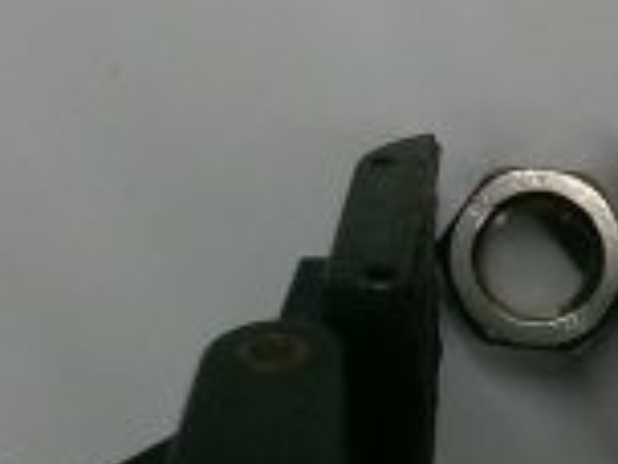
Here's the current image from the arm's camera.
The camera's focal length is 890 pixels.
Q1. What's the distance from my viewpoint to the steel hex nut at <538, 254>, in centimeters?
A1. 9.9 cm

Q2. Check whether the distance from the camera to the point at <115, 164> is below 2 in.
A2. no

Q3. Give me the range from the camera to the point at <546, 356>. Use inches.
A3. 4.3 in

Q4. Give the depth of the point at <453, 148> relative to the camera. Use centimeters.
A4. 11.4 cm

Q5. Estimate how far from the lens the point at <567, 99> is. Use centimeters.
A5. 11.1 cm

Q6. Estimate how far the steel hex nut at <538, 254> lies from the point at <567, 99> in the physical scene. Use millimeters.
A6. 24 mm

